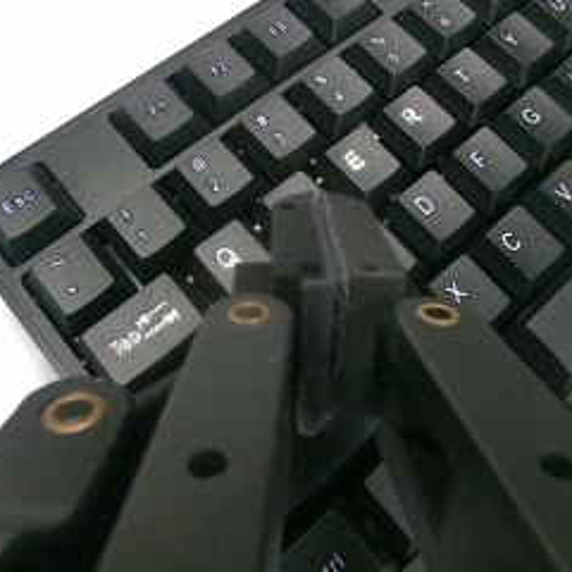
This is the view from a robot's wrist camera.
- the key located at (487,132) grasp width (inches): 0.6
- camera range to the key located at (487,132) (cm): 12.3
